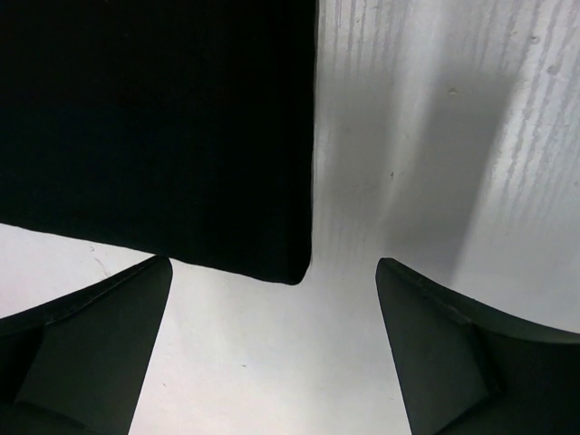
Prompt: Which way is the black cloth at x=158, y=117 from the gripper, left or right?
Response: left

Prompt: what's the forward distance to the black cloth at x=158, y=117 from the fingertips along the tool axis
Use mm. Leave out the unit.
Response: 50

